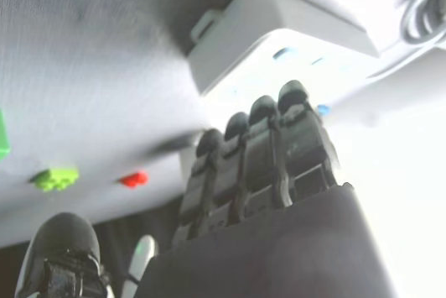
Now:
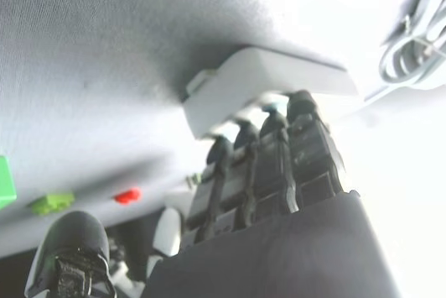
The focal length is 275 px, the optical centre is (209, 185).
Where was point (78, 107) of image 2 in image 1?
[74, 48]
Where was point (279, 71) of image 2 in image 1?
[293, 11]
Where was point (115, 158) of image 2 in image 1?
[118, 126]
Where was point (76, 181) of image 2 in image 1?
[80, 153]
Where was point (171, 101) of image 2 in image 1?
[174, 53]
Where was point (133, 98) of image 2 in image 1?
[134, 43]
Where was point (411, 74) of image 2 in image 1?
[434, 32]
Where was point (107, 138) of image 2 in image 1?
[109, 98]
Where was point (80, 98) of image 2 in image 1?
[76, 36]
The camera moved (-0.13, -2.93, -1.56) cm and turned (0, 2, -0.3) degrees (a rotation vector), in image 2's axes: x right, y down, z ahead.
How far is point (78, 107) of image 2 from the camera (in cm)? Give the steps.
Same point in image 1: (74, 48)
Lens distortion: small
With the camera's turn undone = (74, 48) rotated by (0, -2, 0.3) degrees = (63, 45)
Disparity in y = 45 - 107 = -62 px
Pixels from centre = 45 - 185 = -140 px
Depth = (focal length * move down - pixels from centre * move ahead) / disparity = (275 * (-2.93) - (-140) * (-1.56)) / (-62) = (-805.75 - 218.4) / (-62) = -1024.15 / (-62) = 16.5 cm
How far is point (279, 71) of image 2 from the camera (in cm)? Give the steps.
Same point in image 1: (293, 11)
Lens distortion: small
With the camera's turn undone = (293, 11) rotated by (0, -2, 0.3) degrees = (284, 13)
Disparity in y = 13 - 71 = -58 px
Pixels from centre = 13 - 185 = -172 px
Depth = (focal length * move down - pixels from centre * move ahead) / disparity = (275 * (-2.93) - (-172) * (-1.56)) / (-58) = (-805.75 - 268.32) / (-58) = -1074.07 / (-58) = 18.5 cm
